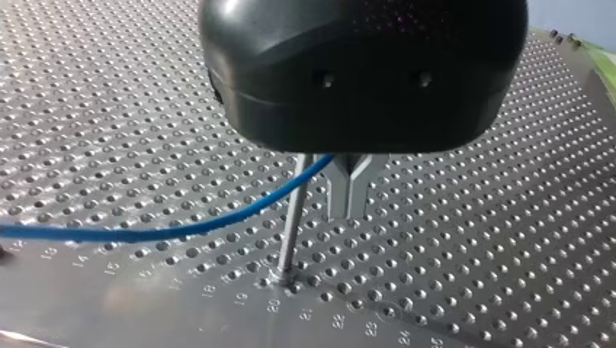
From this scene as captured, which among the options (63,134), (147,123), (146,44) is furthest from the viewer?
(146,44)

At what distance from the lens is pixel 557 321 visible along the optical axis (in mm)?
288

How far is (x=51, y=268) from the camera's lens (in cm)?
26.1

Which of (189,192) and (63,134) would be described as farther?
(63,134)

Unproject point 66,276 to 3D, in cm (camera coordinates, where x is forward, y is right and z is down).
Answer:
(25.8, -14.4, 5.2)

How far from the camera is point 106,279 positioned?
0.261 m

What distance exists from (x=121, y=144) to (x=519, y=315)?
0.319m

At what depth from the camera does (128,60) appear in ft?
1.510

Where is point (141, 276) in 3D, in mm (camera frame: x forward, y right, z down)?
(266, -103, 53)

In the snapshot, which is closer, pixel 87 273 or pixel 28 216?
pixel 87 273

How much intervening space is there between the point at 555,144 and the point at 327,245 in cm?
30.1

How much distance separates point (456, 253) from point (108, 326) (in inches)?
9.12

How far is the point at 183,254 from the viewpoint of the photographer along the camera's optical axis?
28.3 cm

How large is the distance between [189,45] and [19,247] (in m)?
0.312

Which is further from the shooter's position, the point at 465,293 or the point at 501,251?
the point at 501,251

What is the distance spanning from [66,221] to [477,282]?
10.93 inches

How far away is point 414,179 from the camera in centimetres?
38.1

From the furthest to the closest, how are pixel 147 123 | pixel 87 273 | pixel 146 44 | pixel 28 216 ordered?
1. pixel 146 44
2. pixel 147 123
3. pixel 28 216
4. pixel 87 273

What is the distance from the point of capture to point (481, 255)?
12.70 inches

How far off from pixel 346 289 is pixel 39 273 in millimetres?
183

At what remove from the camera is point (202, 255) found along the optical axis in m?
0.284

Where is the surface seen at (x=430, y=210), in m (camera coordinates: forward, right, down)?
(0.352, 0.094, 0.019)

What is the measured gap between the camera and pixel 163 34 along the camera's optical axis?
518 mm
